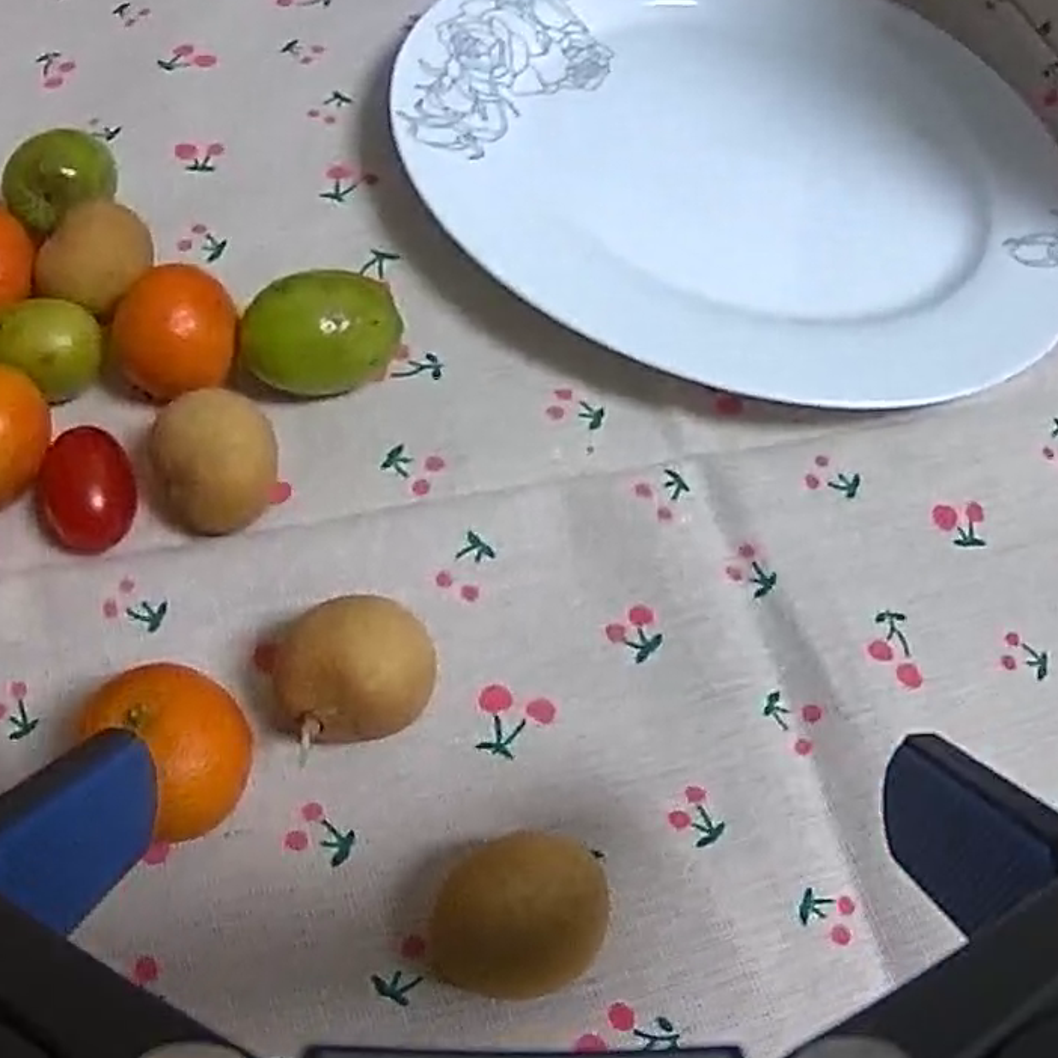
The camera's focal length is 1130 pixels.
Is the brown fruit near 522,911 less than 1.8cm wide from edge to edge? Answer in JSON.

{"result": false}

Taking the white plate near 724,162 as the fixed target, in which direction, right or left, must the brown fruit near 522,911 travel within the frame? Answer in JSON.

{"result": "right"}

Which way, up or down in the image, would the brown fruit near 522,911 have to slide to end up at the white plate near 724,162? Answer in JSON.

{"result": "up"}

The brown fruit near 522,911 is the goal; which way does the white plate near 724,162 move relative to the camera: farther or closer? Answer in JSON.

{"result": "closer"}

